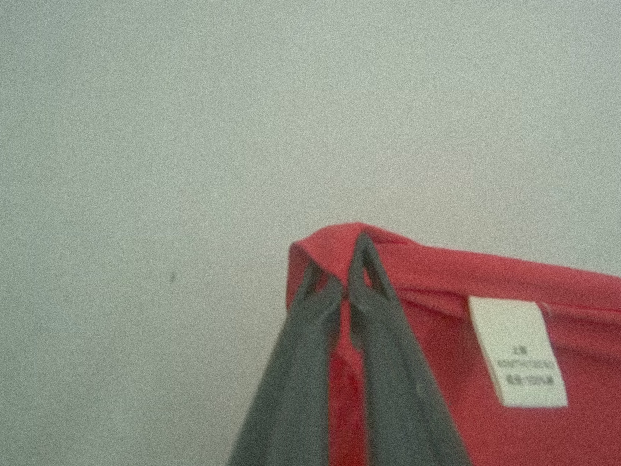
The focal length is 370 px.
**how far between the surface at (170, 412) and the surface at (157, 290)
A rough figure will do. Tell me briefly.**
12 cm

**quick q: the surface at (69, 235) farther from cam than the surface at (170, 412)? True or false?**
False

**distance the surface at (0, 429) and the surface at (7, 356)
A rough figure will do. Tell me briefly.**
Around 7 cm.

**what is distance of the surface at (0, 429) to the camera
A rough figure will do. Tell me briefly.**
About 29 cm.

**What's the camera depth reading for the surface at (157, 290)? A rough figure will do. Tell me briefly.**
Somewhere near 30 cm.

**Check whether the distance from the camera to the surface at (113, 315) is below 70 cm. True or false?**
True

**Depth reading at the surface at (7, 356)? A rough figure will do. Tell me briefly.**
I'd estimate 28 cm.

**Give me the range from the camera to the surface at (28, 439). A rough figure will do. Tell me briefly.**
29 cm, roughly.

